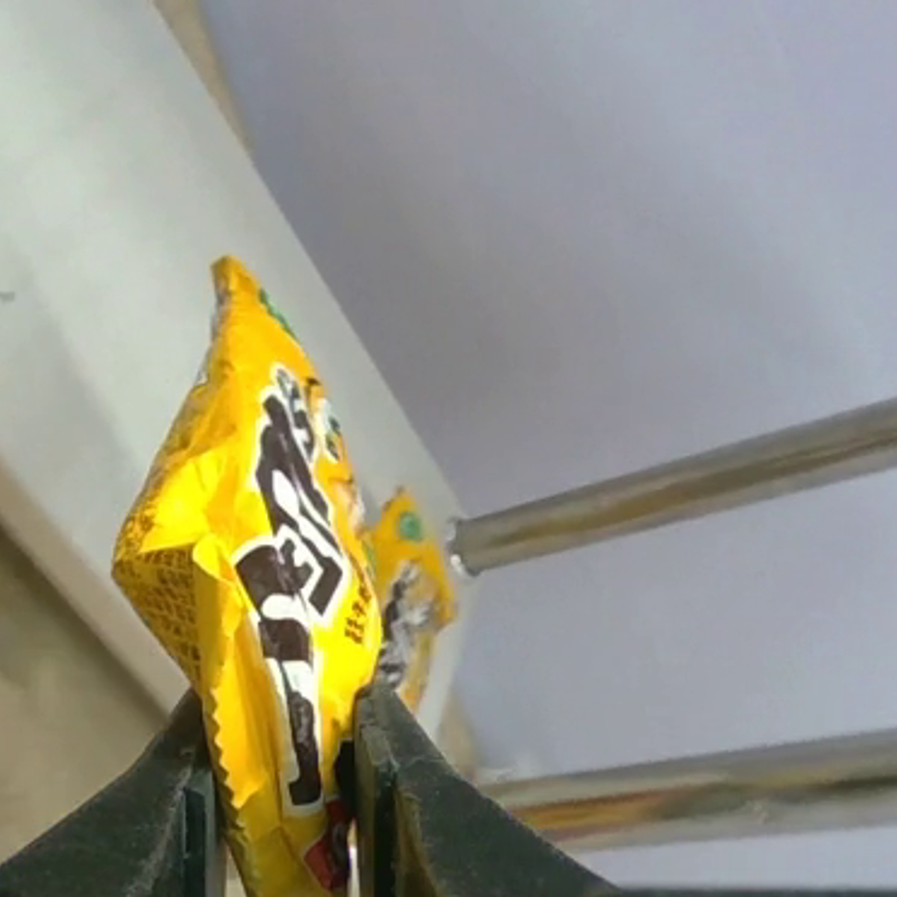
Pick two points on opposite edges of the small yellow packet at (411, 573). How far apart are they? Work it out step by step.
True size ≈ 7.8 cm
Opposite edges: (407, 495), (419, 699)
Size in the image = √((419 - 407)² + (699 - 495)²) = 204 px
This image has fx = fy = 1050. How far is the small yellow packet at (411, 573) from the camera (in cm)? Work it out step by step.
Depth = focal length · true size / size in the image = 1050 · 7.8 / 204 = 40.1 cm
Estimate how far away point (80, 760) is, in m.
0.356
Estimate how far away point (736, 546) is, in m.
0.518
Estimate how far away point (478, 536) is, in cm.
46.5
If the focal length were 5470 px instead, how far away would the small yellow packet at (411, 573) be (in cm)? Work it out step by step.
Depth = focal length · true size / size in the image = 5470 · 7.8 / 204 = 209.1 cm
